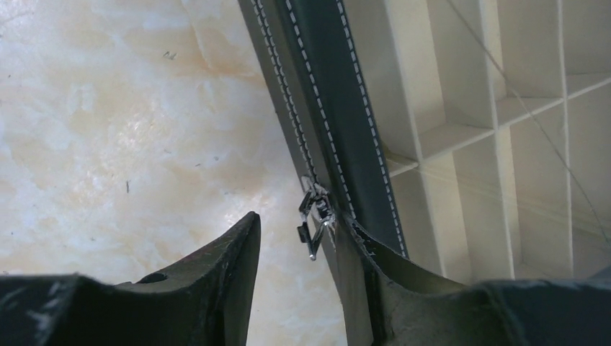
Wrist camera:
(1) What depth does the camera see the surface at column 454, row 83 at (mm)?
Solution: Roughly 222 mm.
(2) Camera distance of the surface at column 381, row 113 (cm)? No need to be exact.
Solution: Roughly 20 cm.
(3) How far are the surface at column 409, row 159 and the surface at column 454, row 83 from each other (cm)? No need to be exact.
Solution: Roughly 8 cm.
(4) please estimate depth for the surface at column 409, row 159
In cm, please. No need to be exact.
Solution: Roughly 19 cm.
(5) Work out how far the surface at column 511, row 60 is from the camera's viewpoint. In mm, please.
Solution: Roughly 236 mm.
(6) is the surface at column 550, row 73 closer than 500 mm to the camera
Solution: Yes.
